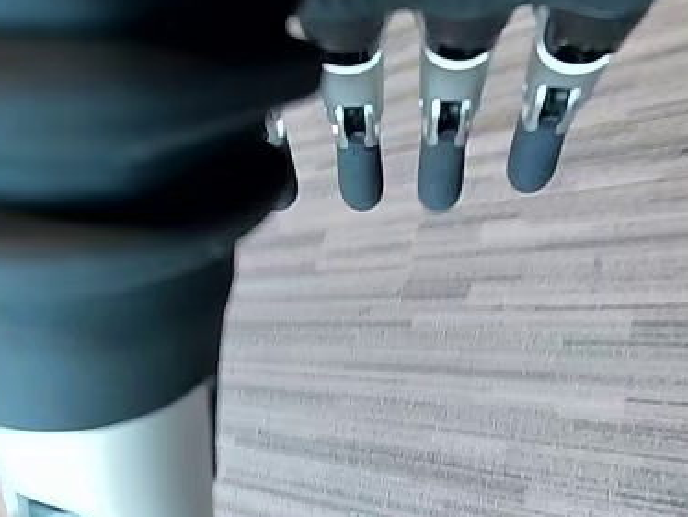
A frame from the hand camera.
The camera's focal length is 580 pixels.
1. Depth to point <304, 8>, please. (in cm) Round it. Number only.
7
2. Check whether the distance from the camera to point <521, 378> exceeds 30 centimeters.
yep
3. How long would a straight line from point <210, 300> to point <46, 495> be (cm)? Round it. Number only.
3
